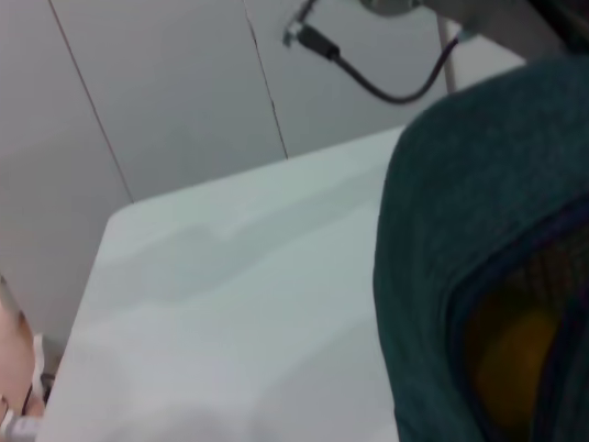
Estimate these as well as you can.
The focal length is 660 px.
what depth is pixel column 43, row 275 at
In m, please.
1.66 m
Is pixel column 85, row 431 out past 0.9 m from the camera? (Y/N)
N
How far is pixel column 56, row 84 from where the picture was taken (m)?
1.41 m
